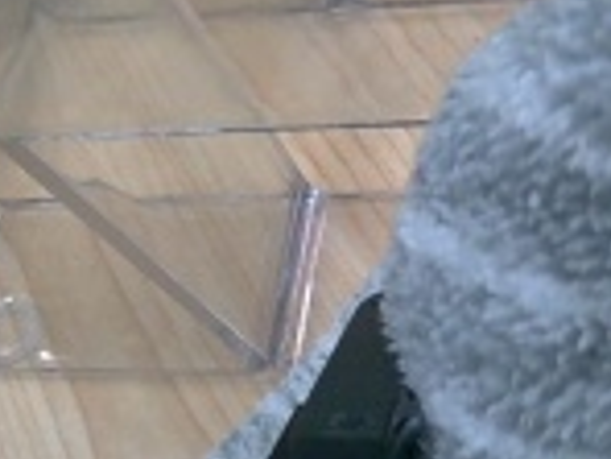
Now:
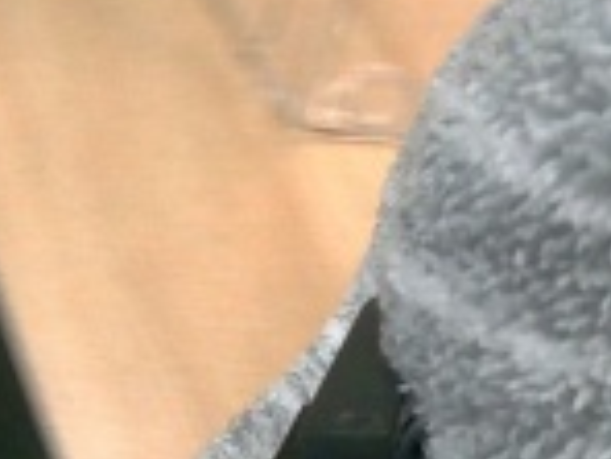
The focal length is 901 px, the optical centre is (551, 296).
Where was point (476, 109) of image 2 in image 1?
moved
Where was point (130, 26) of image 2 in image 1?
out of view
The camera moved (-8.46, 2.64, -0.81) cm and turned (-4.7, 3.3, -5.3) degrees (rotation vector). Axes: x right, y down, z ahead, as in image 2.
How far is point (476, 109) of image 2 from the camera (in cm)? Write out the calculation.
Match in image 1: it moved, so can't triangulate
Depth ~ 7.6 cm
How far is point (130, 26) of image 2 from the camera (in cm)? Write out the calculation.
Match in image 1: out of view, so can't triangulate
Depth ~ 20.2 cm
